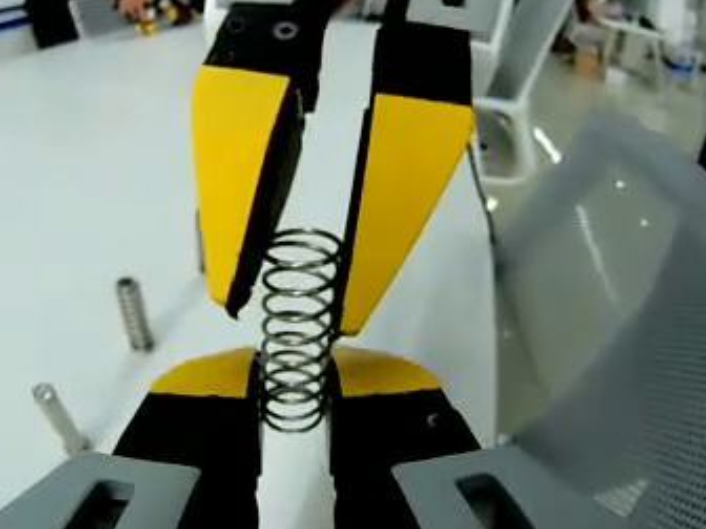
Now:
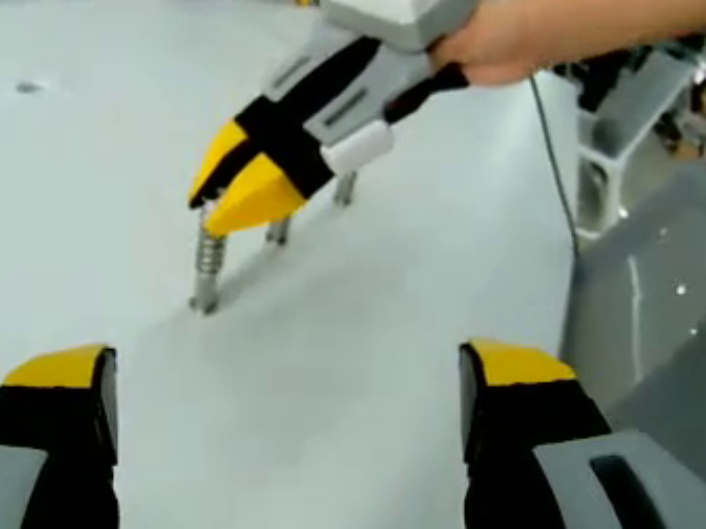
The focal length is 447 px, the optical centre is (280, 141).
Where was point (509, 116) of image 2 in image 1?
hidden
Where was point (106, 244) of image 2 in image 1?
out of view
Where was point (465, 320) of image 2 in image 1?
hidden
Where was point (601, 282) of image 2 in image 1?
[531, 268]
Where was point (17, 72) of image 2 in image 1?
out of view
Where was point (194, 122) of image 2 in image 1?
[47, 216]
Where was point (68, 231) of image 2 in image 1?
out of view
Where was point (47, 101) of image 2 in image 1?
out of view
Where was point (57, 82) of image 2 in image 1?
out of view
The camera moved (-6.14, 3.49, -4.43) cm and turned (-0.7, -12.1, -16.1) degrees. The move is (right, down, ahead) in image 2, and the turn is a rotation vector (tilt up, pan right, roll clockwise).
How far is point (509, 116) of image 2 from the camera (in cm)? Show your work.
Match in image 1: hidden, so can't triangulate
Estimated depth ≈ 77.6 cm
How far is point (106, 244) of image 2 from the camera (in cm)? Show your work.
Match in image 1: out of view, so can't triangulate
Estimated depth ≈ 28.7 cm
